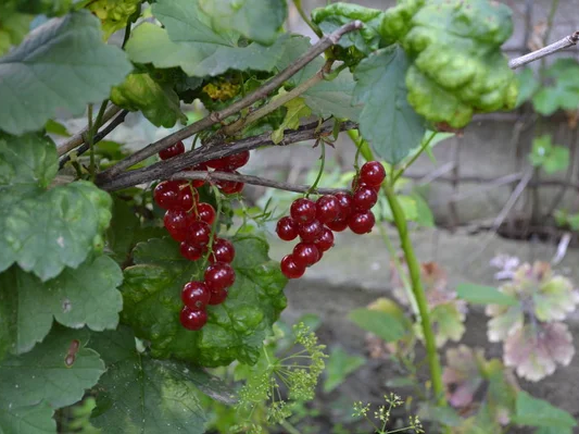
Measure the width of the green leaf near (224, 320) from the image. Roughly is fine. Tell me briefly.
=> 60 millimeters
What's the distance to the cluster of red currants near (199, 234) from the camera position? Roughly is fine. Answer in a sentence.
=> It's 381 millimeters away.
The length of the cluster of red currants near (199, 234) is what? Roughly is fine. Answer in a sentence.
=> That's around 66 millimeters.
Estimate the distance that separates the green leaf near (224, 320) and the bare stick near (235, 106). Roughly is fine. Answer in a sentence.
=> My estimate is 93 millimeters.
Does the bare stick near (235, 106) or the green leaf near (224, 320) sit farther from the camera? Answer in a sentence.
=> That would be the green leaf.
